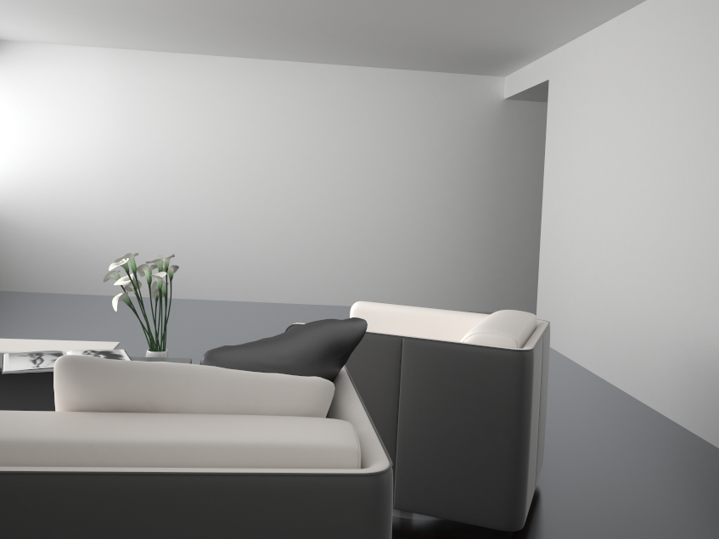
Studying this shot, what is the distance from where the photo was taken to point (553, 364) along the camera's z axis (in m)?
5.57

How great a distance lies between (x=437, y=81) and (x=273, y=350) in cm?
638

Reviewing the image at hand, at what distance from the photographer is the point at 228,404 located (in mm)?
1539

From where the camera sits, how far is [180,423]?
1.43 meters

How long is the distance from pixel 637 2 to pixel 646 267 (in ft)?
5.60

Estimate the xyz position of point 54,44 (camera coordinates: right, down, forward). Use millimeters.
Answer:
(-3068, -2256, 7328)

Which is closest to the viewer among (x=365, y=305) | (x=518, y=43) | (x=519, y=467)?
(x=519, y=467)

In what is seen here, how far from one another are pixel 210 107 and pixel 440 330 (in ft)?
16.3

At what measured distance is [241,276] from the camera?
773 centimetres

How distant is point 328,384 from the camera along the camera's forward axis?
1.57 meters

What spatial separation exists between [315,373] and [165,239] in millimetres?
6026

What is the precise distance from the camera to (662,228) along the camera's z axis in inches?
173

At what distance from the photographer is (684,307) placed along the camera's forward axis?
4.14m

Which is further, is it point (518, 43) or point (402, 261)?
point (402, 261)

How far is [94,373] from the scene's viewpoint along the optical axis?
4.78 ft

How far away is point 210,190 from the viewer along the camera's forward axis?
7.61m

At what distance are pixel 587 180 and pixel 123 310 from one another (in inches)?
164

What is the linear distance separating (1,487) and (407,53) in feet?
20.0

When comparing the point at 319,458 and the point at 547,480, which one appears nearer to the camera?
the point at 319,458

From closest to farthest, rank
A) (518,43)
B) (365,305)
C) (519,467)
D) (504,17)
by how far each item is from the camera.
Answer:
1. (519,467)
2. (365,305)
3. (504,17)
4. (518,43)

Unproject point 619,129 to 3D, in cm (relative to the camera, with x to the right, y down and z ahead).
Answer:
(176, -95, 498)

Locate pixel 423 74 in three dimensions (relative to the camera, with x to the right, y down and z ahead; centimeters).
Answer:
(67, -205, 768)

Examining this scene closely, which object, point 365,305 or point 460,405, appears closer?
point 460,405
